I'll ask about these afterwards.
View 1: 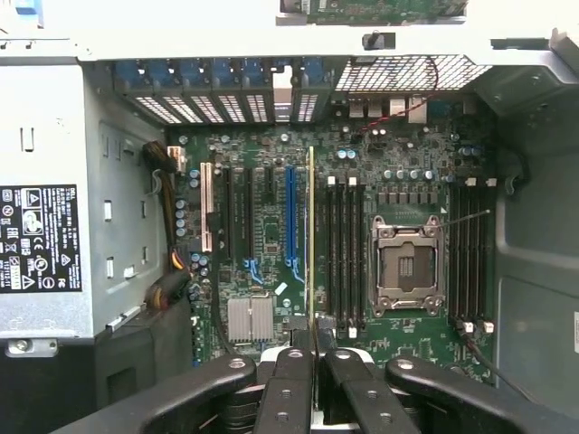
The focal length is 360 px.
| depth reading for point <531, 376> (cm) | 31 |
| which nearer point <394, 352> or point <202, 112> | point <202, 112> |
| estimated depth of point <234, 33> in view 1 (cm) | 20 |
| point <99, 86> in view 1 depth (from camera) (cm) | 23 |
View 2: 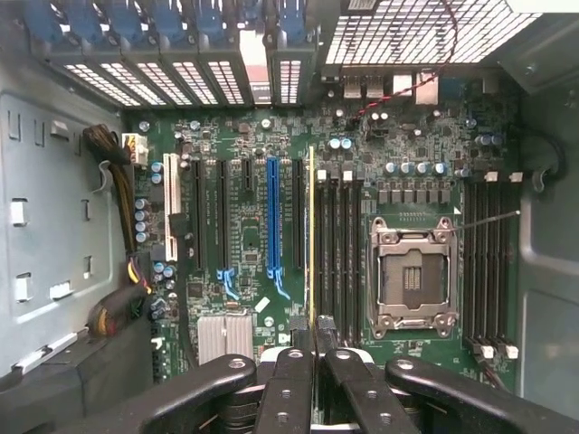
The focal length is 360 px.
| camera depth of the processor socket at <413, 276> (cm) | 30 |
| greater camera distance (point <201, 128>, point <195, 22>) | point <201, 128> |
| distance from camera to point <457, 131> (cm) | 30 |
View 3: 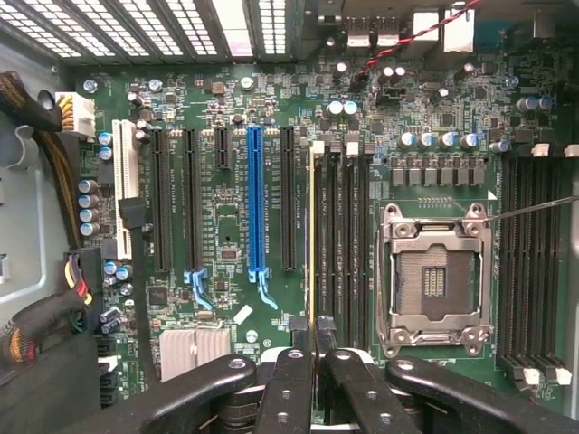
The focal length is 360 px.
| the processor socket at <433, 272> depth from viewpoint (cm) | 23 |
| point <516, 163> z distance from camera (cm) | 23 |
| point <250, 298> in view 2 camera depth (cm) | 30 |
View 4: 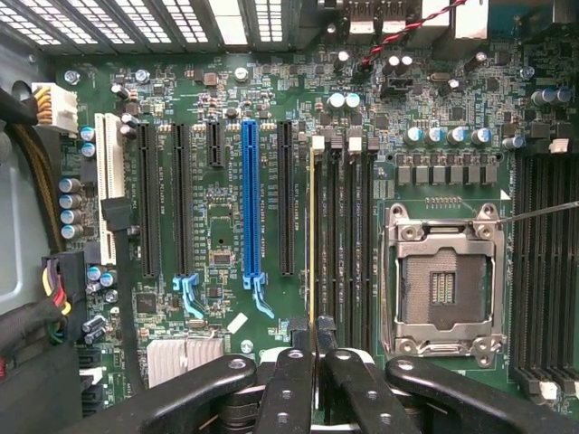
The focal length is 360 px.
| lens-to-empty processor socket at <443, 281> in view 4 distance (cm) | 22 |
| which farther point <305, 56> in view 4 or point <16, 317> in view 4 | point <305, 56> in view 4 |
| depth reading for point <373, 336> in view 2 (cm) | 30 |
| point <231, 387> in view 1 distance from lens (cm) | 9 |
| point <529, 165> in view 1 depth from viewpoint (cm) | 31 |
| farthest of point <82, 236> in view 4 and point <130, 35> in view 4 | point <82, 236> in view 4 |
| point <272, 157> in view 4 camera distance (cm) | 21 |
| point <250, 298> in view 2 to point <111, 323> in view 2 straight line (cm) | 11 |
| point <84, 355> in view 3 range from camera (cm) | 20 |
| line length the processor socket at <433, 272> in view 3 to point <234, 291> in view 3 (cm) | 13 |
